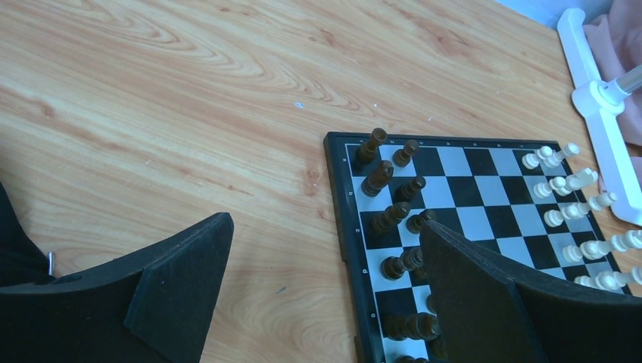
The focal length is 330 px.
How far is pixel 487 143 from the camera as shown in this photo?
0.34 m

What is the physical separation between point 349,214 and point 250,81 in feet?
0.52

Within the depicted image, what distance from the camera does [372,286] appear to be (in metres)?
0.24

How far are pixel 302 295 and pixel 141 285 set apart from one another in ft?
0.57

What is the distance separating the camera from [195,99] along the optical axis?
11.23 inches

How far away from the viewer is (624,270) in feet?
1.12

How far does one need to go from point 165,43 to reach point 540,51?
1.662 feet

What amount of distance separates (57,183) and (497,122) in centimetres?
42.9

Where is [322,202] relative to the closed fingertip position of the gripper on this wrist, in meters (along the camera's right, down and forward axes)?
(-0.003, -0.004, 0.129)

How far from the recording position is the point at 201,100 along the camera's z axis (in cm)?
28.6

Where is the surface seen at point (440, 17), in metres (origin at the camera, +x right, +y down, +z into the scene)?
(0.156, -0.231, 0.446)

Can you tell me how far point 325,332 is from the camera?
0.23 m

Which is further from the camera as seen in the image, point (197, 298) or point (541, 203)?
point (541, 203)

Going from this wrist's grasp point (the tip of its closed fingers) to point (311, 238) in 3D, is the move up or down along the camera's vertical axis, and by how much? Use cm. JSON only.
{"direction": "down", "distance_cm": 2.4}

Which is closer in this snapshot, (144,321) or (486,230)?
(144,321)

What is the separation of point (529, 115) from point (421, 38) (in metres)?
0.17

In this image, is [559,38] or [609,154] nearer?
[609,154]

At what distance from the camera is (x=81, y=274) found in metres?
0.08

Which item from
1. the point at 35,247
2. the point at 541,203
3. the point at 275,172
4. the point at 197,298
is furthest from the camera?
the point at 541,203

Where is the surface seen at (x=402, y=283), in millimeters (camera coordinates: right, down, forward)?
(58, 75, 249)

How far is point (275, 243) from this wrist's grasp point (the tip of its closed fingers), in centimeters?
11.3

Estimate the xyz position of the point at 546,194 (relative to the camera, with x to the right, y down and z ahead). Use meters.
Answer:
(0.220, 0.010, 0.323)

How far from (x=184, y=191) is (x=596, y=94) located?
50.8 centimetres

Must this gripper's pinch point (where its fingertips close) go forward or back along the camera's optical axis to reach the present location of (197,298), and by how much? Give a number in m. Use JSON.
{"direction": "back", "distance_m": 0.038}

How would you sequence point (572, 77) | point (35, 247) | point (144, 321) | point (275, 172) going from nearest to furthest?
point (144, 321) < point (35, 247) < point (275, 172) < point (572, 77)

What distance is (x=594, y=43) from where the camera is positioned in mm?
481

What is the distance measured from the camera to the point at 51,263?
205 millimetres
